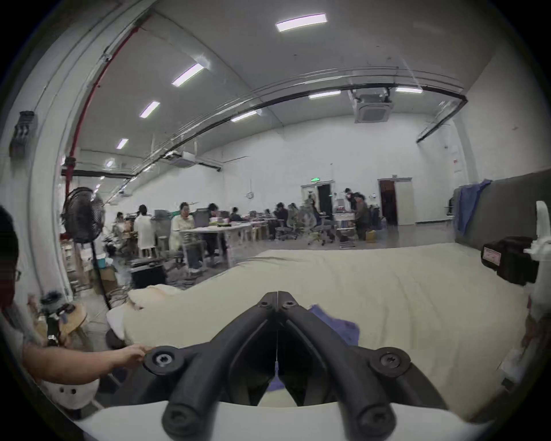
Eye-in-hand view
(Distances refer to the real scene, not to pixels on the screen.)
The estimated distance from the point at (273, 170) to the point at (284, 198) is 152.4 centimetres.
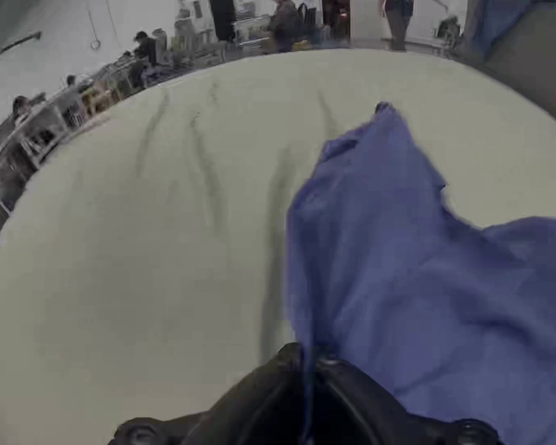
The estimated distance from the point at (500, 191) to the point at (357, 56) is 74.0 centimetres.
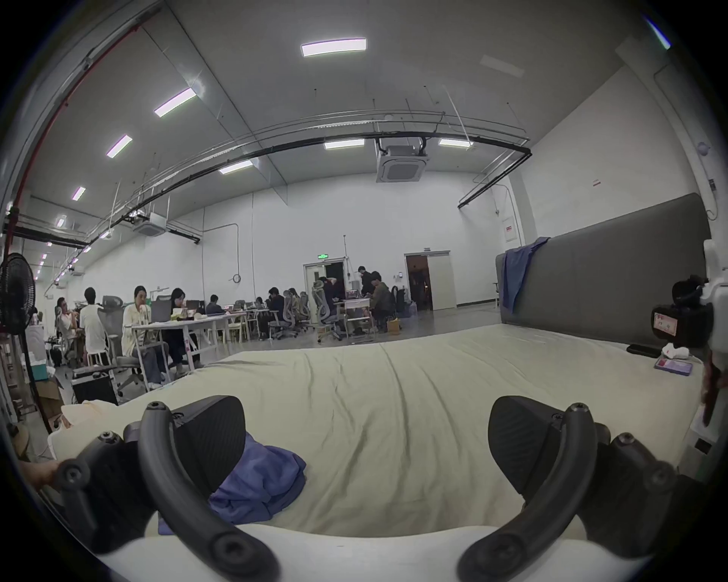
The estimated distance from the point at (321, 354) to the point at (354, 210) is 689.2 centimetres.
